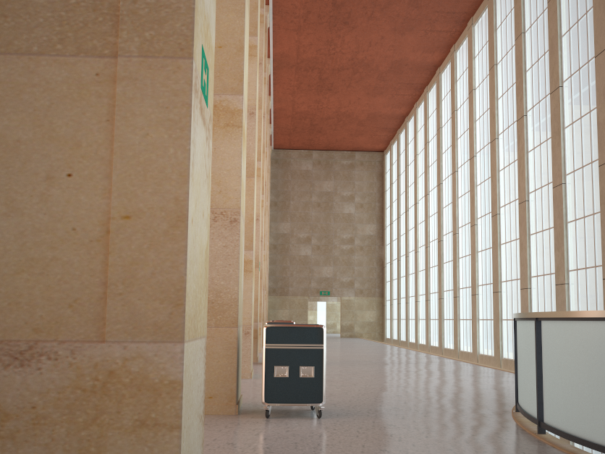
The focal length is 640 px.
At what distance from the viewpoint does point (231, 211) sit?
1128 cm

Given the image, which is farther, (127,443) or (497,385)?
(497,385)

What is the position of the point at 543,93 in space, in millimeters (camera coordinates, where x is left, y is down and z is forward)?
(-9206, -5112, 24607)

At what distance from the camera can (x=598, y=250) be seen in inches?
785

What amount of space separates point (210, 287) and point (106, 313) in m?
6.58

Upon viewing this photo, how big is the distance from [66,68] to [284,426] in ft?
21.6

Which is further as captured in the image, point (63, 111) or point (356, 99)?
point (356, 99)

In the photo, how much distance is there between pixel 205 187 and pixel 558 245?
64.0ft

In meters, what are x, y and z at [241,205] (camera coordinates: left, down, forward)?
(1.09, -0.38, 11.43)

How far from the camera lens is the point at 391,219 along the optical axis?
5543 cm

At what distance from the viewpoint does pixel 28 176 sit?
462cm

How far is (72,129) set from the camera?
4.69m

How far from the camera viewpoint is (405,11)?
33.1 m

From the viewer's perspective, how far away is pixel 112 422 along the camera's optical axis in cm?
437

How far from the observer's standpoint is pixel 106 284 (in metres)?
4.53

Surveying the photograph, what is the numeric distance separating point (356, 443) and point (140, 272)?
496 cm

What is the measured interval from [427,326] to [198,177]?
3805 cm

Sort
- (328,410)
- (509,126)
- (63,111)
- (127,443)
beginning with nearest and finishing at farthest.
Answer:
(127,443)
(63,111)
(328,410)
(509,126)

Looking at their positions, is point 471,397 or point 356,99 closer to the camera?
point 471,397

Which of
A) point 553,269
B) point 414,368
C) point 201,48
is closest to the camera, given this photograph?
point 201,48

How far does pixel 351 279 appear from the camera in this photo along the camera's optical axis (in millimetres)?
58694

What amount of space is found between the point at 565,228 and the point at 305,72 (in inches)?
927

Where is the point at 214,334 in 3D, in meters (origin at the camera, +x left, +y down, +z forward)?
(1.51, 1.84, 10.96)
